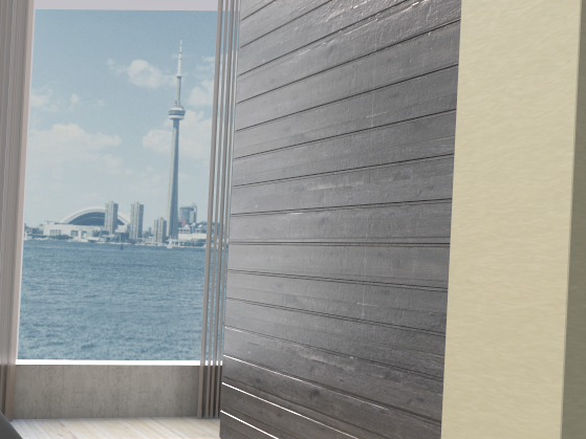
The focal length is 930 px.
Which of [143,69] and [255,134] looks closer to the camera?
[255,134]

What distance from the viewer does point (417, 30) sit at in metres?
2.86

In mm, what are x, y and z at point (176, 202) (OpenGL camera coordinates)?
(-4272, 615, -33946)

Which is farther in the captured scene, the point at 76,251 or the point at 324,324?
the point at 76,251

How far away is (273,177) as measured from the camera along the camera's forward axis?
380cm

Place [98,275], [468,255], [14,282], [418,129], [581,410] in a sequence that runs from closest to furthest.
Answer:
[581,410] → [468,255] → [418,129] → [14,282] → [98,275]

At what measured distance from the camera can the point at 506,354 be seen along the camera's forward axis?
0.99 metres

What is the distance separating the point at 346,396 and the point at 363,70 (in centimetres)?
110

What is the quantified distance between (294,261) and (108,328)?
31.4m

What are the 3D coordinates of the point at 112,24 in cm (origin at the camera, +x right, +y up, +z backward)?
(-671, 725, -3449)

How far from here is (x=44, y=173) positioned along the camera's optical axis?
34.5 m

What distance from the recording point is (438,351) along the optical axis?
265cm

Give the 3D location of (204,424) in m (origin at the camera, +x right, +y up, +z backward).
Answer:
(-0.43, -1.00, -4.47)

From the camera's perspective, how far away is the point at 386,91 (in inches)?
119

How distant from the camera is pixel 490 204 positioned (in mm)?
1032

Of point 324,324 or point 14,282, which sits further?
point 14,282

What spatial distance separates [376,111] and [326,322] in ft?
2.51

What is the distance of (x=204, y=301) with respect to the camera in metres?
4.64

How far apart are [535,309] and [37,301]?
34835 millimetres

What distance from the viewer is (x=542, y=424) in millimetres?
930

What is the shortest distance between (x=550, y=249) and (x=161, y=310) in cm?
3342

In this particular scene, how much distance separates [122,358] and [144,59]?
11.1 meters

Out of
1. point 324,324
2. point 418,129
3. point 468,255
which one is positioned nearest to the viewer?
point 468,255
